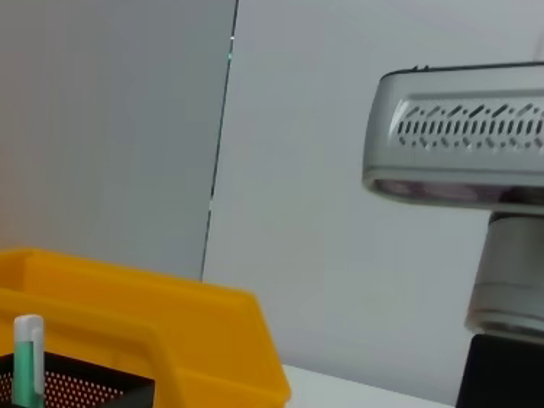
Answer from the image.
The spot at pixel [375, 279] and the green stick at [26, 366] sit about 20.5 inches from each other.
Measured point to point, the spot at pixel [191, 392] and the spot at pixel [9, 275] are 6.0 inches apart.
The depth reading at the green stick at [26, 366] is 15.5 inches.
